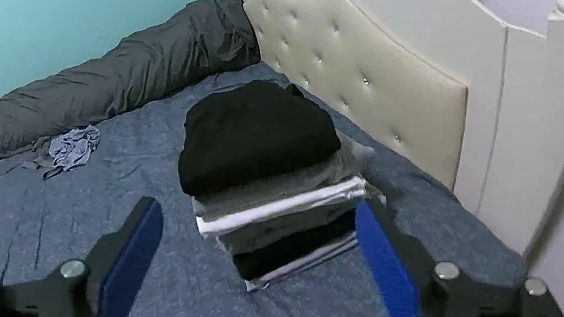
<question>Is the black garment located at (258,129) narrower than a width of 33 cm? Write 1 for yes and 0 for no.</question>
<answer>1</answer>
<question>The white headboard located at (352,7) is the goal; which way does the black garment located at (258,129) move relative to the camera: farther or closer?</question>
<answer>farther</answer>
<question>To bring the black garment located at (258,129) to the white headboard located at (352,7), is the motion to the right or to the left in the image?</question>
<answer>right</answer>
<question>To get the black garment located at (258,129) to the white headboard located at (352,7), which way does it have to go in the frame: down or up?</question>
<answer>up</answer>
